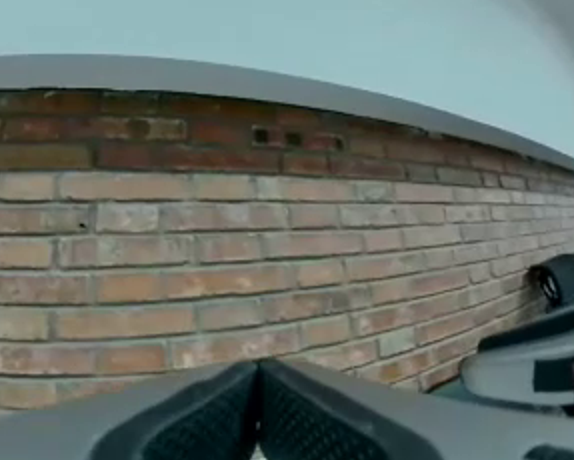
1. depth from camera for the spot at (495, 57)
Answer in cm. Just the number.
90.3
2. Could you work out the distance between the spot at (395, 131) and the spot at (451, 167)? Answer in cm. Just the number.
22.4
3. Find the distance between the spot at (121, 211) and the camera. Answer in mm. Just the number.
462
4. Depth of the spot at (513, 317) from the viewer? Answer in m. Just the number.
0.851
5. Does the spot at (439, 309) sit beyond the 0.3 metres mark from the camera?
yes
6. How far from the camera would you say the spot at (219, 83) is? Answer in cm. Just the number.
48.2
